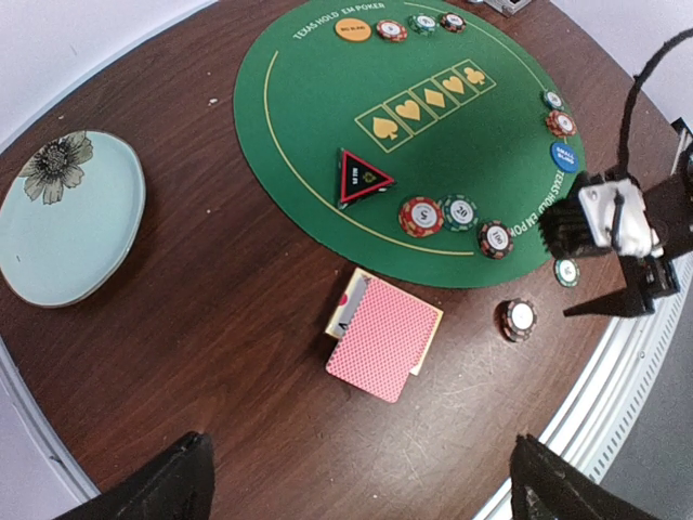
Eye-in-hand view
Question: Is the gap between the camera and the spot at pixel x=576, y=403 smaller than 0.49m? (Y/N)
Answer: Y

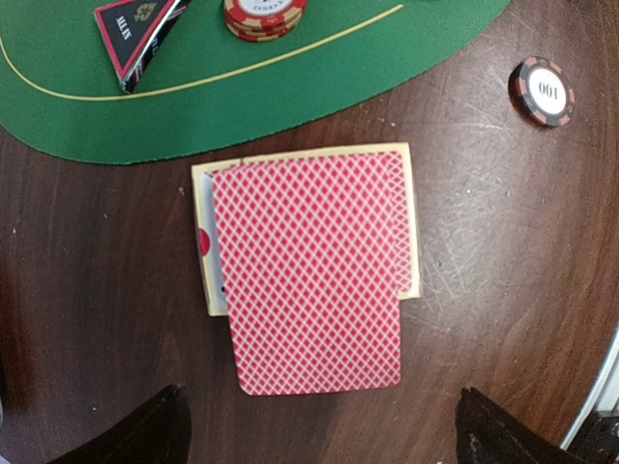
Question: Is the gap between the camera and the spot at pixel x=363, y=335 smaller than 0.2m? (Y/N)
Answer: Y

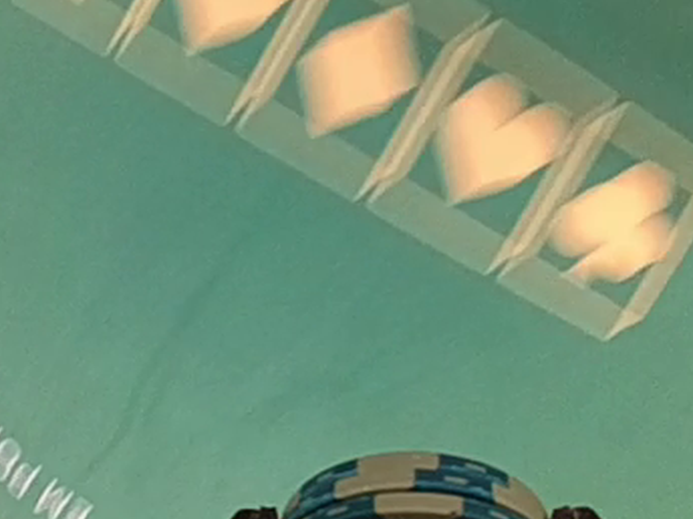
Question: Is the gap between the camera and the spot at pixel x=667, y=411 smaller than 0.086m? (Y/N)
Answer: N

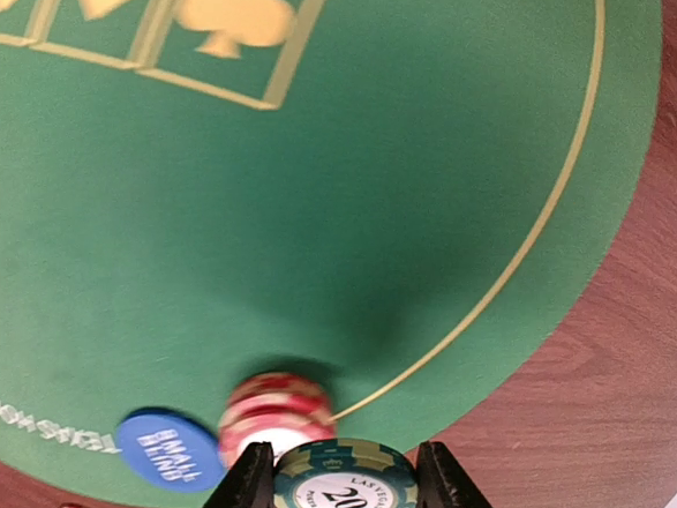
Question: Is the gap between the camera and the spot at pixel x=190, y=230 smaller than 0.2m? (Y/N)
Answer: Y

